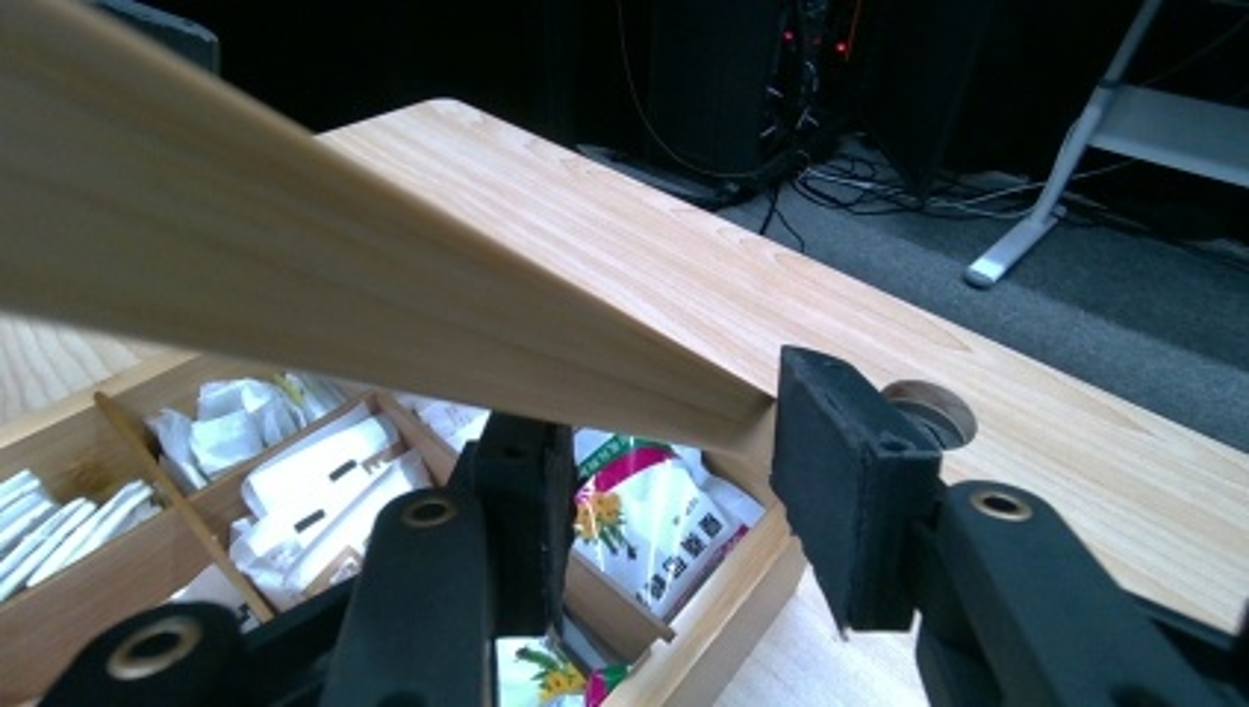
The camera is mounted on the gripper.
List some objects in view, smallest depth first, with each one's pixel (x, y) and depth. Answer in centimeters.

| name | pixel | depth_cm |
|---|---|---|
| white paper stick | [36, 537] | 20.3 |
| white wrapped packet | [213, 587] | 20.4 |
| white paper stick | [128, 499] | 21.6 |
| white wrapped packet | [316, 469] | 21.8 |
| white wrapped packet | [643, 516] | 22.0 |
| wooden compartment box | [89, 443] | 23.3 |
| white snack packet | [172, 428] | 23.8 |
| white wrapped packet | [458, 425] | 25.2 |
| black computer tower | [947, 83] | 145.6 |
| black computer tower | [711, 89] | 153.2 |

